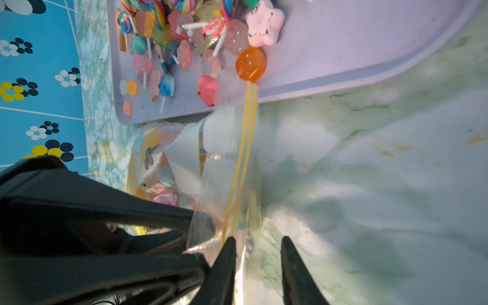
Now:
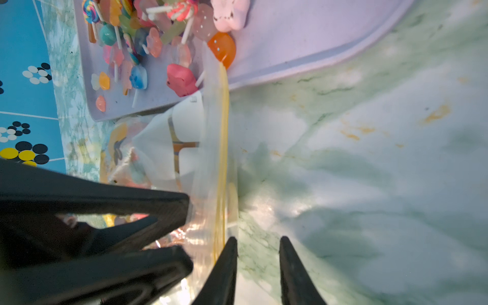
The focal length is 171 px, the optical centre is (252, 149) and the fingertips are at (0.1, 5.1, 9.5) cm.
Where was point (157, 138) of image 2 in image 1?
[187, 148]
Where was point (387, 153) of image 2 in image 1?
[424, 172]
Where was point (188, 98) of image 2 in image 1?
[219, 111]
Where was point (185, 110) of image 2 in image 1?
[217, 123]
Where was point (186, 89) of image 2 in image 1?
[215, 99]
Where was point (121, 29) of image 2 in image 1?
[153, 40]
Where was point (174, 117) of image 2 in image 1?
[205, 128]
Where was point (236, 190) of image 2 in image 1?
[259, 200]
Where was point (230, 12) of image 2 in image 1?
[265, 30]
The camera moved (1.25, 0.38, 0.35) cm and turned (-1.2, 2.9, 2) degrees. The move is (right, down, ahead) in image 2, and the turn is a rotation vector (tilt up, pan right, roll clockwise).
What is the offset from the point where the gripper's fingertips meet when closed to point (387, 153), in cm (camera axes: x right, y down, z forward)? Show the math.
Match in image 1: (424, 172)
Lens distortion: small
Corrected for the turn = (424, 172) rotated by (1.2, -2.9, -2) degrees = (408, 162)
Disparity in x = 408 - 387 = 21 px
Pixels from centre = 408 - 252 = 156 px
Depth = (focal length * move right - pixels from centre * move ahead) / disparity = (171 * 1.25 - 156 * 0.35) / 21 = (213.75 - 54.6) / 21 = 159.15 / 21 = 7.6 cm
Right of the camera = (x - centre x) * depth / focal length = (387 - 252) * 7.6 / 171 = 6.0 cm
Down from the camera = (y - centre y) * depth / focal length = (153 - 149) * 7.6 / 171 = 0.2 cm
Offset = (right, down, depth) - fingertips = (6.0, 0.2, 7.6) - (0.1, 5.1, 9.5) = (5.9, -4.9, -1.9) cm
Between the fingers? no
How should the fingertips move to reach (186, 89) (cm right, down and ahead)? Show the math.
Match in image 1: (215, 99)
Lens distortion: small
Corrected for the turn = (215, 99) rotated by (1.2, -2.9, -2) degrees = (204, 96)
Disparity in x = 204 - 186 = 18 px
Pixels from centre = 204 - 252 = -48 px
Depth = (focal length * move right - pixels from centre * move ahead) / disparity = (171 * 1.25 - (-48) * 0.35) / 18 = (213.75 - (-16.8)) / 18 = 230.55 / 18 = 12.8 cm
Right of the camera ~ -5.0 cm
Down from the camera ~ -4.2 cm
Offset = (right, down, depth) - fingertips = (-5.0, -4.2, 12.8) - (0.1, 5.1, 9.5) = (-5.1, -9.3, 3.3) cm
Between the fingers? no
